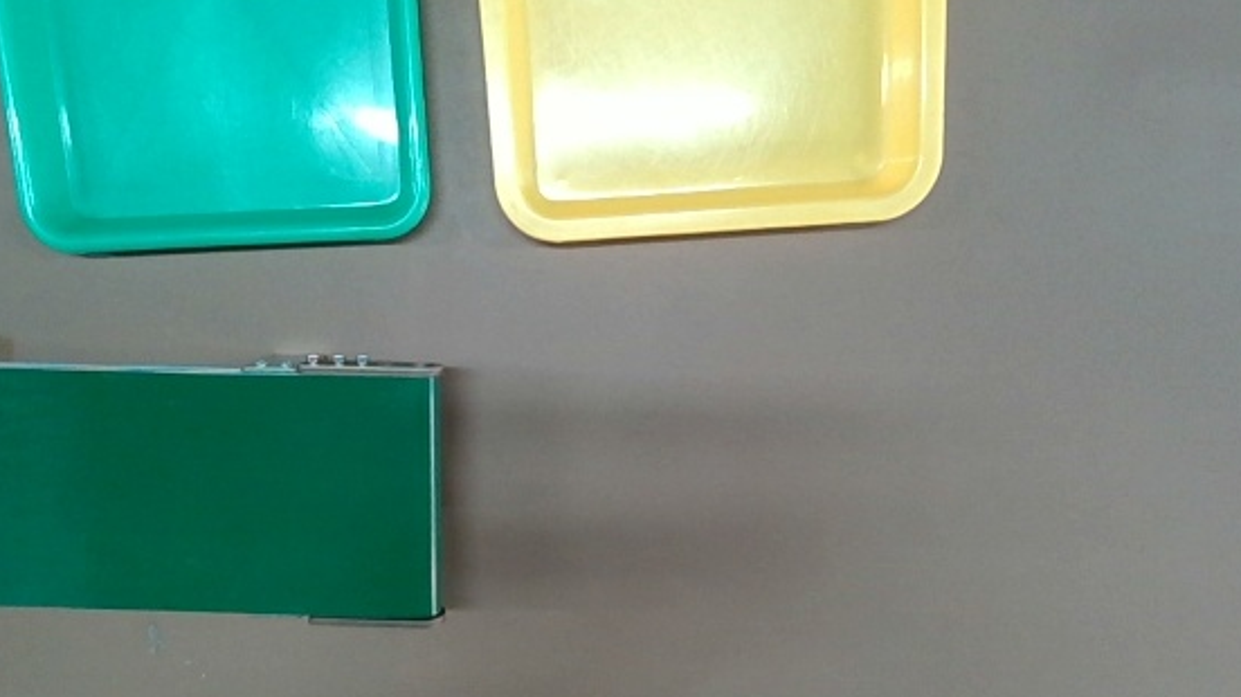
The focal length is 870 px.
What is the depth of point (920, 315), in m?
0.554
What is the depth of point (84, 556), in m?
0.524
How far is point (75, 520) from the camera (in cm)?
51.9
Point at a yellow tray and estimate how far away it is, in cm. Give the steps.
Position in the image: (716, 55)
Endpoints: (486, 64), (943, 64)
Apparent size = 943 - 486 = 457 px
Actual size ≈ 26.7 cm
Distance from the camera = focal length * actual size / apparent size = 870 * 26.7 / 457 = 50.8 cm
